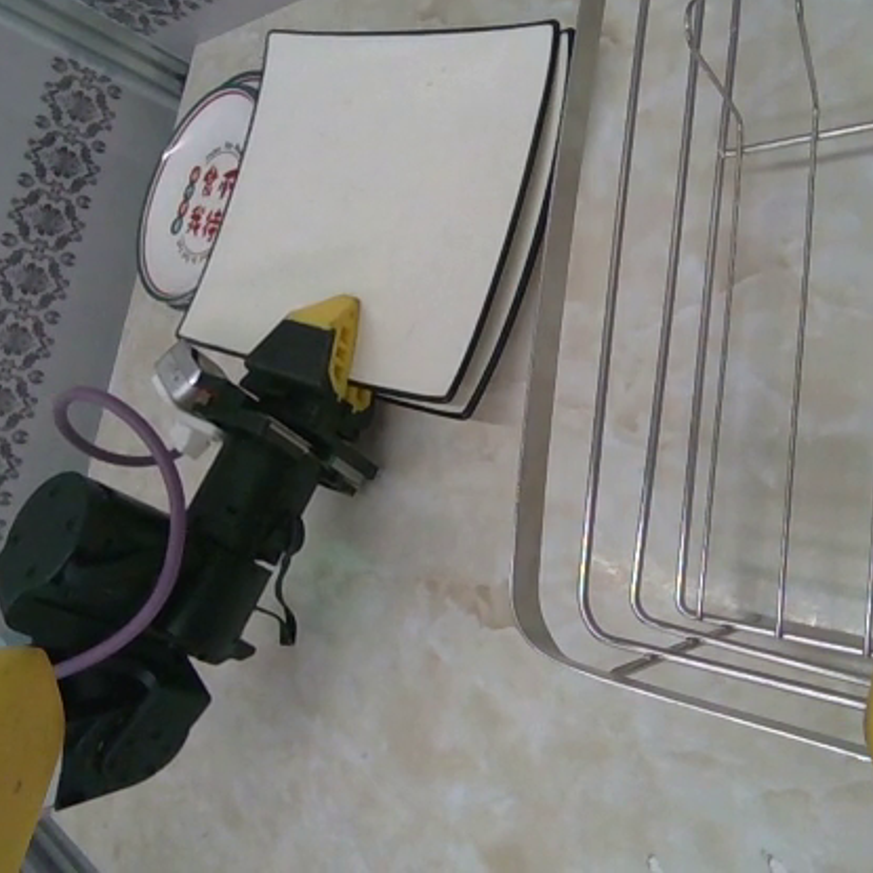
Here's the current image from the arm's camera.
1. How far does the dish rack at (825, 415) lie from the point of view of this shot in millimeters? Digits only.
328
2. In the photo, does the dish rack appear to the left of the hand?
no
